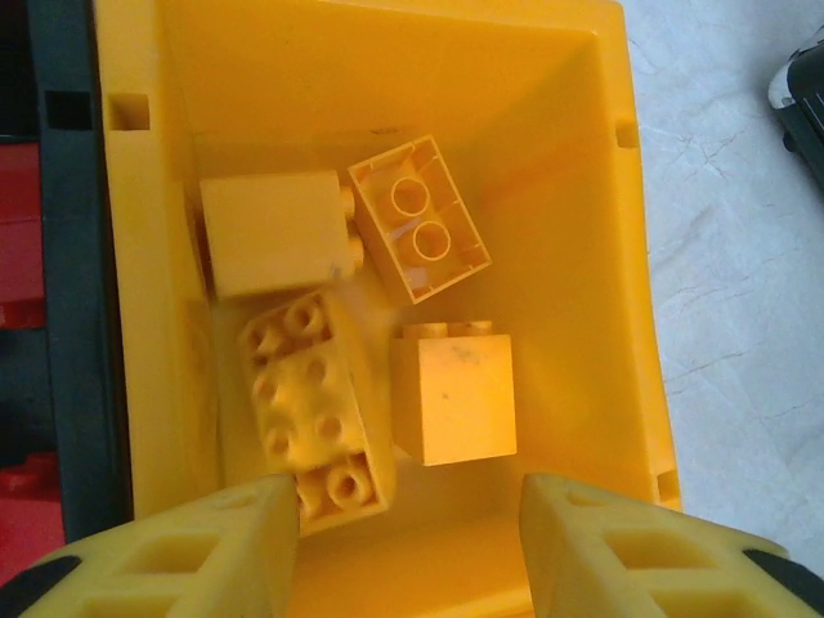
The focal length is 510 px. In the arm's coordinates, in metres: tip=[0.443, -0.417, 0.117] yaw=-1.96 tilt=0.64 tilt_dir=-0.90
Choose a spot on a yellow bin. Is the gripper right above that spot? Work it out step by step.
Yellow bin: pixel (621, 193)
Where the gripper would land: (346, 453)
Offset right in the picture: about 0.060 m
Offset up in the picture: about 0.067 m
Picture right, in the arm's axes = (cos(yaw), sin(yaw)) = (cos(-1.96), sin(-1.96)) = (-0.379, -0.925)
Picture up, in the arm's axes = (-sin(yaw), cos(yaw)) = (0.925, -0.379)
Move = offset right * picture right + offset up * picture up = 0.060 * (-0.379, -0.925) + 0.067 * (0.925, -0.379) = (0.039, -0.081) m
New position = tip + move = (0.443, -0.417) + (0.039, -0.081) = (0.482, -0.498) m
Length of the move = sqrt(0.039^2 + (-0.081)^2) = 0.090 m
Lined up (within 0.02 m)? 0.090 >= 0.02, so no
